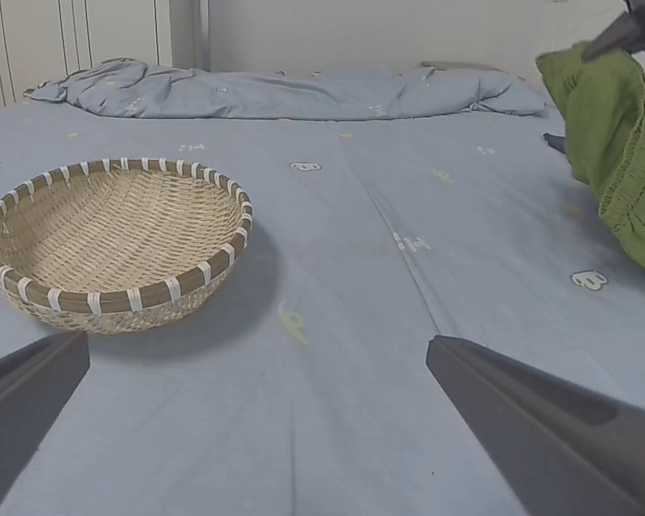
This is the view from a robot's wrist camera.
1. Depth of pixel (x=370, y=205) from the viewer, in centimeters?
Estimated at 53.8 centimeters.
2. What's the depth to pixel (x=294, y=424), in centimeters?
About 27.6 centimeters.
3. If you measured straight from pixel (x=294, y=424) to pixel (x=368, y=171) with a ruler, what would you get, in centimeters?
Around 45.5 centimeters.
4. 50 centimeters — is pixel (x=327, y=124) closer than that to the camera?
no
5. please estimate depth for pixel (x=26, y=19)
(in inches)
It's 37.3 inches away.
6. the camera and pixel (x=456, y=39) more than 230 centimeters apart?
no
